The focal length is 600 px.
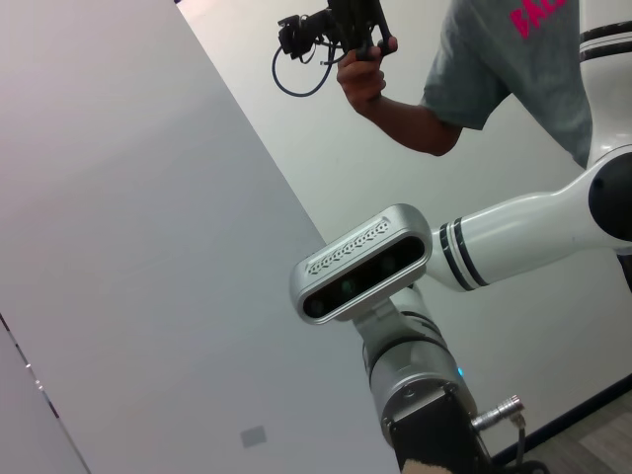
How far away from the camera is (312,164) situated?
2353mm

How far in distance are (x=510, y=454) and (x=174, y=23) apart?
2318 mm

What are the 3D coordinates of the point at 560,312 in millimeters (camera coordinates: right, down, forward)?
(1006, 293, 2436)

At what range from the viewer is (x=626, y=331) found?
2435mm

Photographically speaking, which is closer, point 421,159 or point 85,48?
point 85,48

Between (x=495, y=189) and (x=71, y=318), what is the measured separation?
1824mm

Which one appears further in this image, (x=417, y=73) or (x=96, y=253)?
(x=417, y=73)

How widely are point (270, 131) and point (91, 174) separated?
1.593m

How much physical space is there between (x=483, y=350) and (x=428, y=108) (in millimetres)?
1699

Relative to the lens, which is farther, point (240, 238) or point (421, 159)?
point (421, 159)

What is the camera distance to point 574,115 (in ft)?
2.467

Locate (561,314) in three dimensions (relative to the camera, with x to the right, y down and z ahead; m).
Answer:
(1.010, 0.301, 2.436)

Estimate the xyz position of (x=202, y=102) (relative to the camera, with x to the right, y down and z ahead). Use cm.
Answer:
(-14.5, -18.7, 81.9)

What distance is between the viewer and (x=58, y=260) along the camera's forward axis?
82.4 centimetres

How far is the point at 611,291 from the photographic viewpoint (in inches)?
95.89

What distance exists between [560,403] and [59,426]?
2.149 meters

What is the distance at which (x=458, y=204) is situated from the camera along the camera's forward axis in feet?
7.550

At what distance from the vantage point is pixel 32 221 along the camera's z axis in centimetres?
82.9

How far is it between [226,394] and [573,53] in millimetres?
600

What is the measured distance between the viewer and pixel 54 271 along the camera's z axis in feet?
2.701

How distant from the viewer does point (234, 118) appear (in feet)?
2.674
